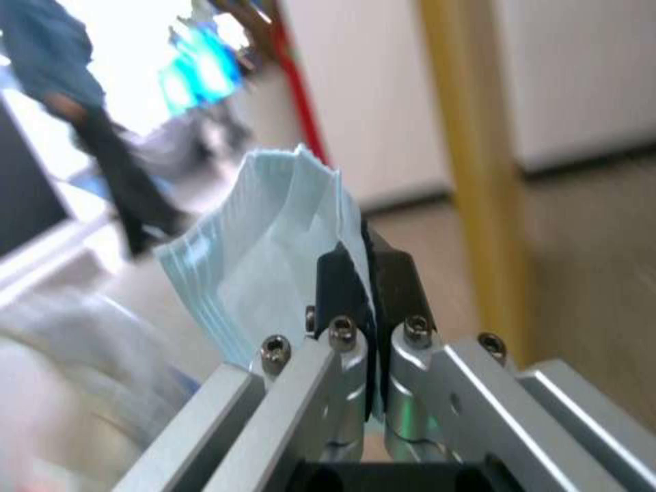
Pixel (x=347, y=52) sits 939 millimeters from the camera.
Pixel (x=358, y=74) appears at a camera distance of 948 millimeters.
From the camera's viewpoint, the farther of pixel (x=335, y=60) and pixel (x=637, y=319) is pixel (x=335, y=60).
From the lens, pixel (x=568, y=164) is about 799 millimeters away.
